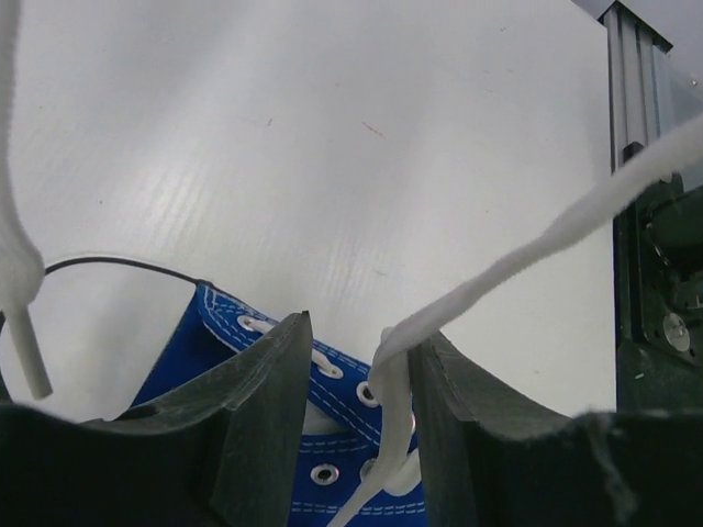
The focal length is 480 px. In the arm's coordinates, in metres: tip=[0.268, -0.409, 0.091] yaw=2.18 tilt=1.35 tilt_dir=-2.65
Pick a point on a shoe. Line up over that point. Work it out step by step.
Shoe: at (341, 452)
Going straight down, the gripper lands at: (323, 347)
Error right in the image ≈ 0.006 m
Error up in the image ≈ -0.036 m
Image right, in the arm's axes = (cos(yaw), sin(yaw)) = (cos(2.18), sin(2.18)) = (-0.572, 0.820)
Image up, in the arm's axes = (-sin(yaw), cos(yaw)) = (-0.820, -0.572)
Move = error right × image right + error up × image up = 0.006 × (-0.572, 0.820) + (-0.036) × (-0.820, -0.572) = (0.026, 0.026) m
Goal = tip + move = (0.268, -0.409) + (0.026, 0.026) = (0.294, -0.383) m
Length of the move = √(0.026² + 0.026²) = 0.037 m
Lined up already (within 0.02 m)? 0.037 ≥ 0.02, so no
